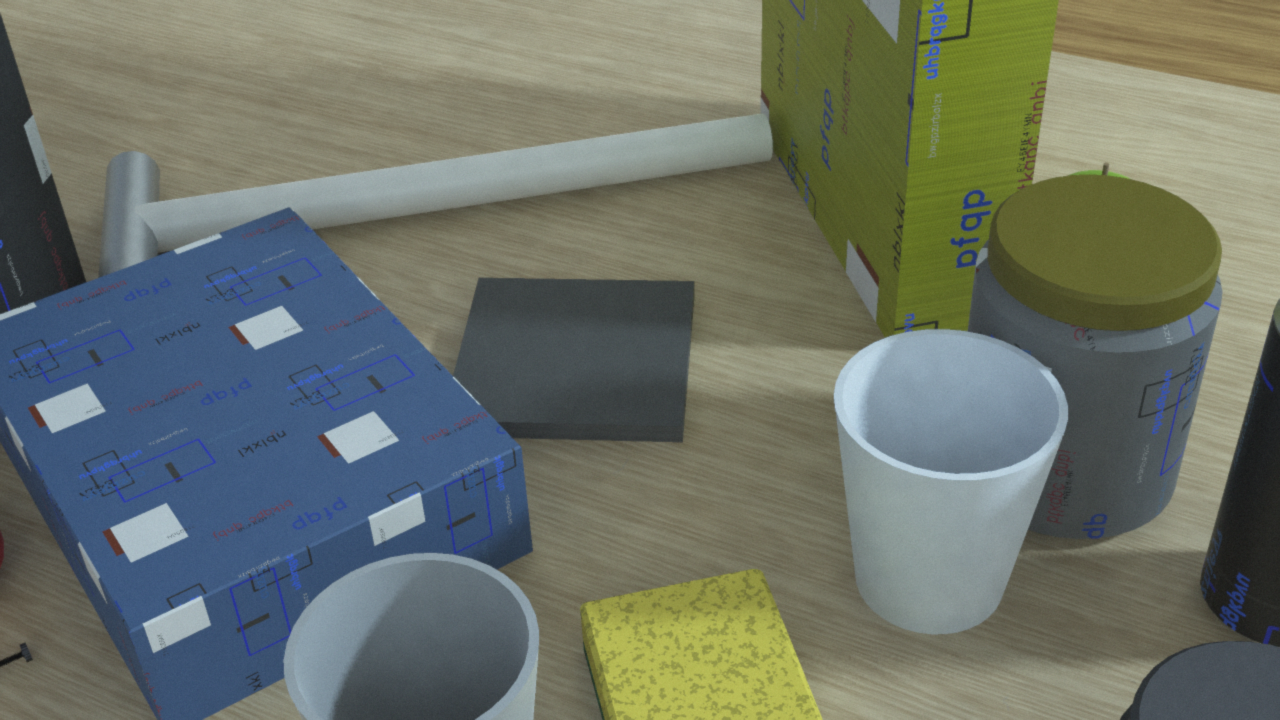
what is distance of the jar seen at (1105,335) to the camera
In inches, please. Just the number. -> 21.6
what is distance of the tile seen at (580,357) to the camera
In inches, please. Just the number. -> 27.4
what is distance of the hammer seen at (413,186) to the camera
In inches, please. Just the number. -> 31.0
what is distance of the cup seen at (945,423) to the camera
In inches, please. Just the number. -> 23.3
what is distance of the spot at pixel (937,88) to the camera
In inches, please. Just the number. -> 24.6
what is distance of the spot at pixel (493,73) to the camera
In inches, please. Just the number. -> 36.1
